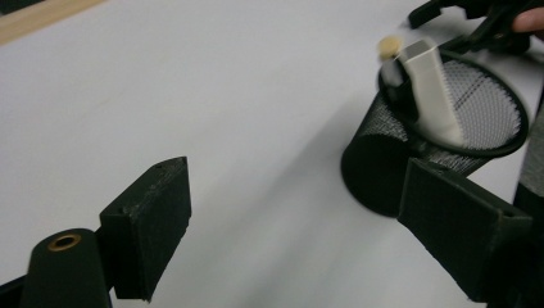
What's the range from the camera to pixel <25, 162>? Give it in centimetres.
The camera sees pixel <25, 162> at a depth of 23.7 centimetres.
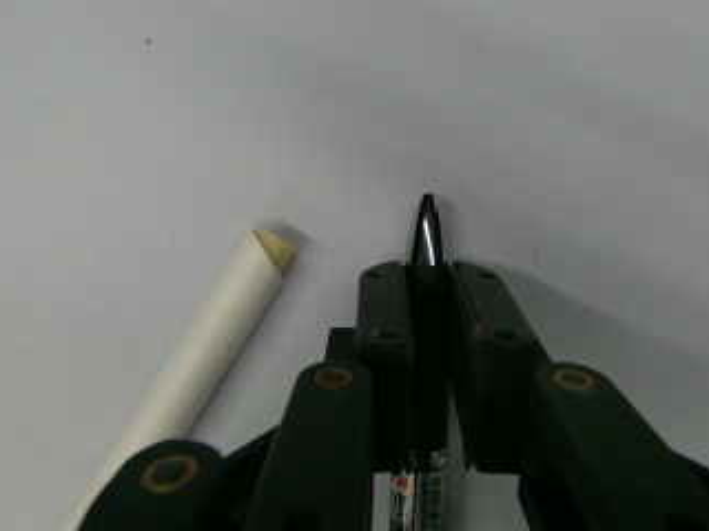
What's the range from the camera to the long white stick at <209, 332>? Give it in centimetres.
The camera sees the long white stick at <209, 332> at a depth of 10.9 centimetres.
